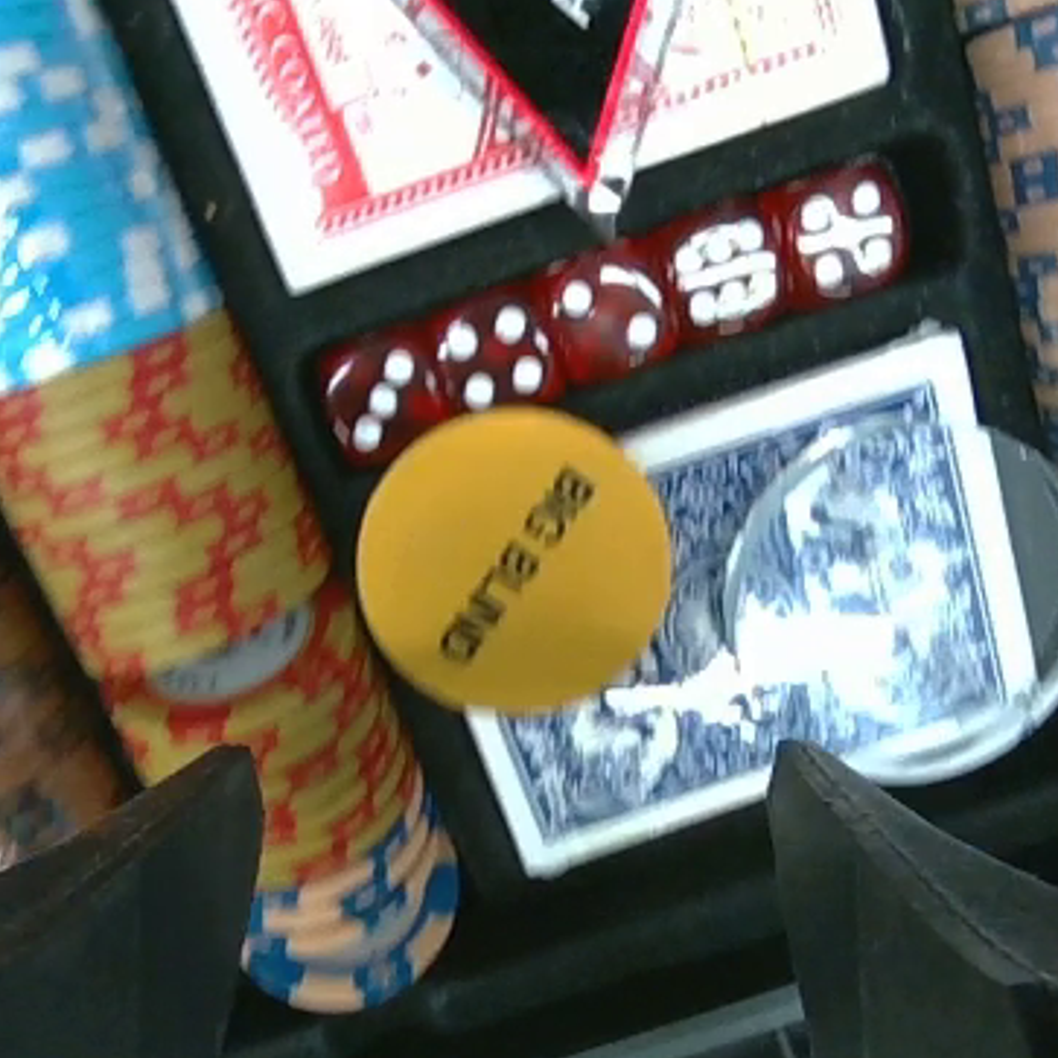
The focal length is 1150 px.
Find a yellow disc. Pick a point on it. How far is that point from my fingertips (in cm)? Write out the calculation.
Where the fingertips would meet: at (514, 770), depth ~ 14.9 cm
Yellow disc: at (511, 537), depth ~ 17.2 cm
Ahead = object depth - fingertip depth = 17.2 - 14.9 = 2.3 cm
Right of the fingertips ~ -0.1 cm
Down from the fingertips ~ -3.2 cm
Straight-line distance = sqrt(ahead**2 + right**2 + down**2) = sqrt(2.3**2 + (-0.1)**2 + (-3.2)**2) = 3.9 cm
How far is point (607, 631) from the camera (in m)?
0.178
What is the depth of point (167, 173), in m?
0.155
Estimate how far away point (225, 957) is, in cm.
12.7
